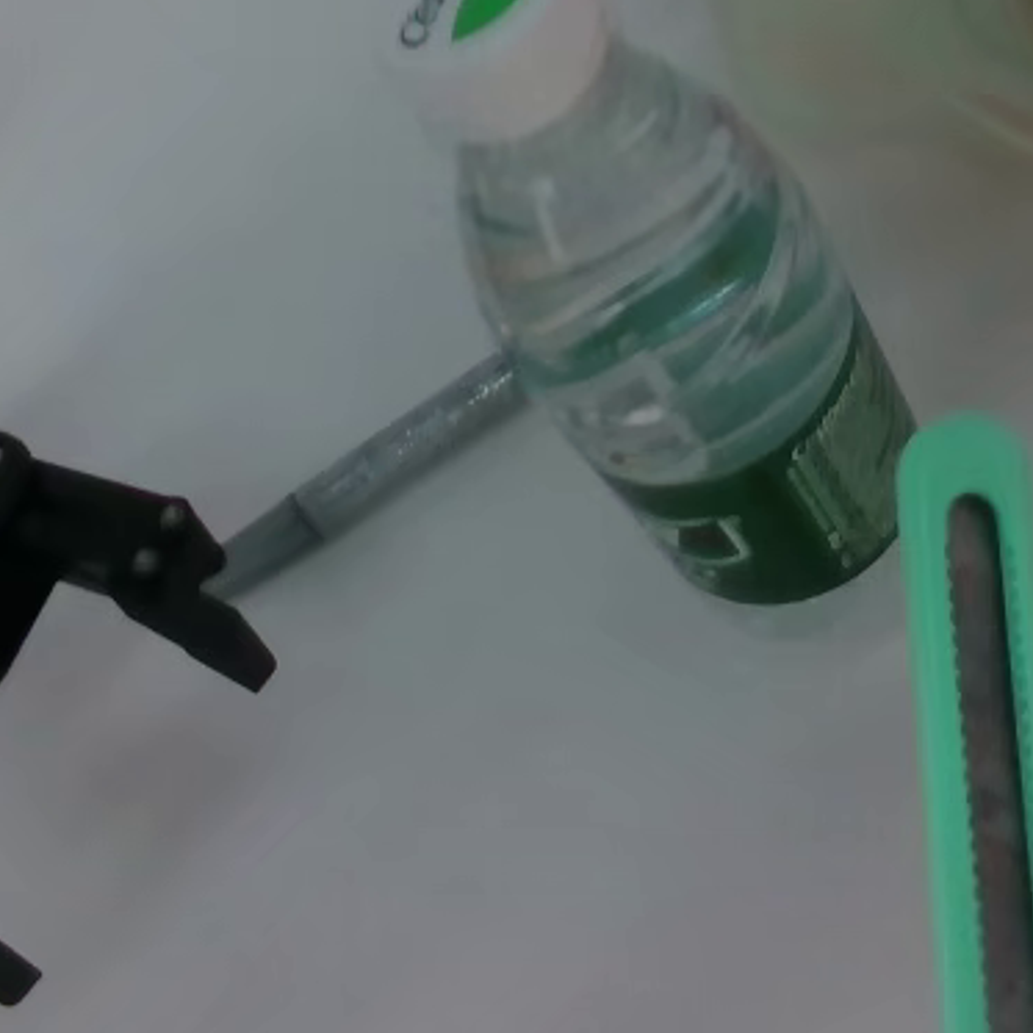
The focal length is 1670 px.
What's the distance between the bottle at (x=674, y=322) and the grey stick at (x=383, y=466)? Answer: Somewhere around 0.167m.
